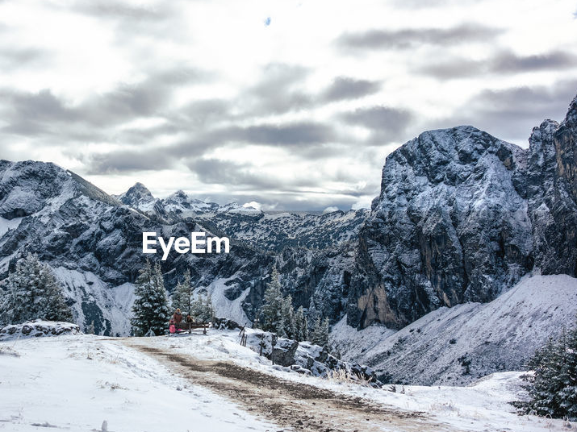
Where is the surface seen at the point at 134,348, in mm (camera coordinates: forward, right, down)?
(28201, -9104, 7885)

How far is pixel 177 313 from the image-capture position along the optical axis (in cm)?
3969

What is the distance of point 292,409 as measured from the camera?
12.8 meters

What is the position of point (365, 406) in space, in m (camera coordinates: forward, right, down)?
(13.52, 2.16, 5.39)

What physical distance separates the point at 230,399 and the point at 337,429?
4493 millimetres

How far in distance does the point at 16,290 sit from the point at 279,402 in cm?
4367

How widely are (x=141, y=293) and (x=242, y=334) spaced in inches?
831

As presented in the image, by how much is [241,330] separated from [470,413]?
2833 cm

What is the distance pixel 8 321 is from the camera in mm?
45391

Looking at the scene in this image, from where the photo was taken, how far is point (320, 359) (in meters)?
33.5

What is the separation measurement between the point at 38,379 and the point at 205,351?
16448mm

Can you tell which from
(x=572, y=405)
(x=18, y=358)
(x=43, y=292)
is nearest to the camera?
(x=18, y=358)

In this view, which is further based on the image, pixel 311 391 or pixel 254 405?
pixel 311 391

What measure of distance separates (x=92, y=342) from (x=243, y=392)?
1494 centimetres

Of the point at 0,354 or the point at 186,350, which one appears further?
the point at 186,350

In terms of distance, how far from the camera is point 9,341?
26.9 m

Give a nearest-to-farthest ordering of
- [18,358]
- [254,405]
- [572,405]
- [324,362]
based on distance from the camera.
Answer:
[254,405], [18,358], [572,405], [324,362]

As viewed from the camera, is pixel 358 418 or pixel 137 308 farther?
pixel 137 308

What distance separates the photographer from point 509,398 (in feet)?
123

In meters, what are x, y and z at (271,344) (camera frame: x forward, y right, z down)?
(34.50, -1.25, 9.29)

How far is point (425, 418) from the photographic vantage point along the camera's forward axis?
11990mm

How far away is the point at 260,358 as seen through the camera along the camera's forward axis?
2691 centimetres

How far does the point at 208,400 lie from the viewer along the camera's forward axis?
44.4 feet
